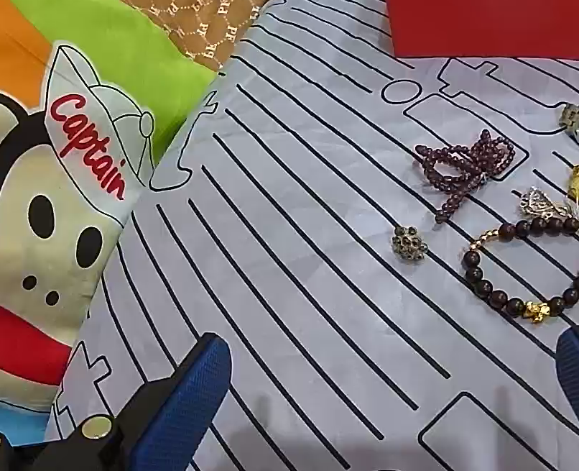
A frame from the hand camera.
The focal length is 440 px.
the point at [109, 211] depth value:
28 centimetres
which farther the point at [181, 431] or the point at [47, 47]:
the point at [47, 47]
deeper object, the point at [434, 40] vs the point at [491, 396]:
the point at [434, 40]
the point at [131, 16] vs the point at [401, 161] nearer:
the point at [401, 161]
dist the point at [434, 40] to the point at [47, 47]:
26 centimetres
